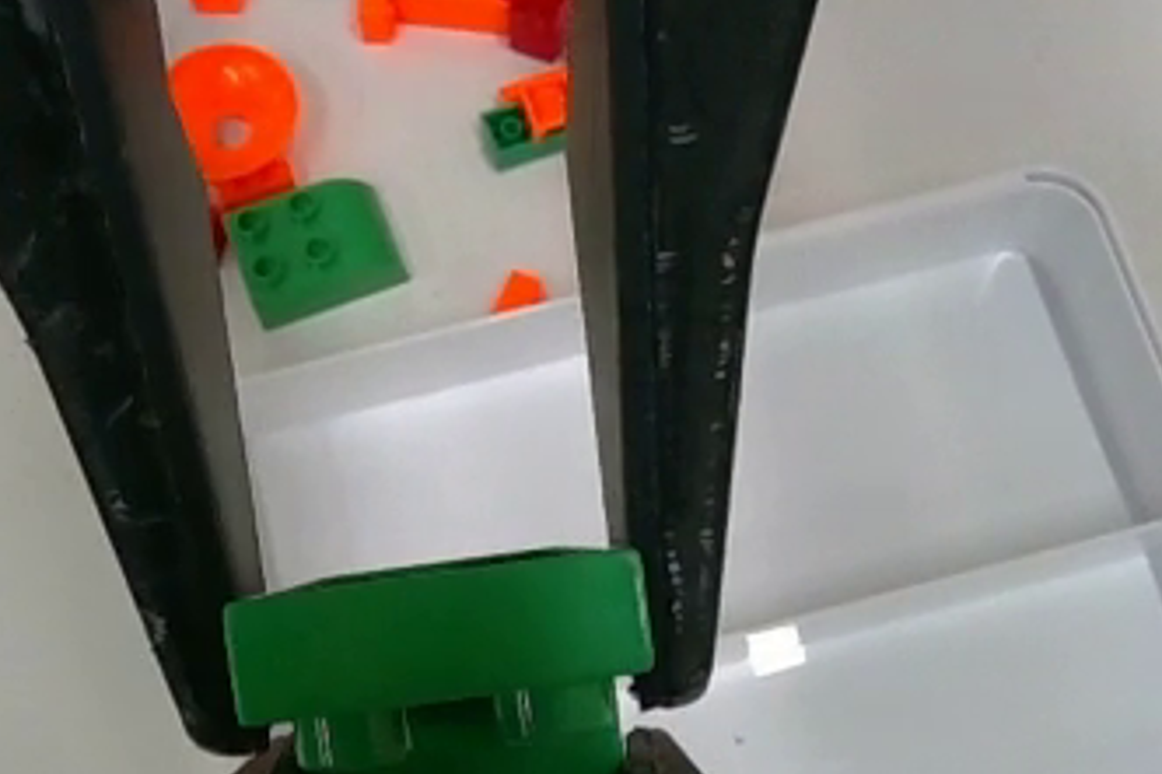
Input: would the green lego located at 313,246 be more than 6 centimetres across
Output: No
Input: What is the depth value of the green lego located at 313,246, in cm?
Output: It's 40.9 centimetres away.
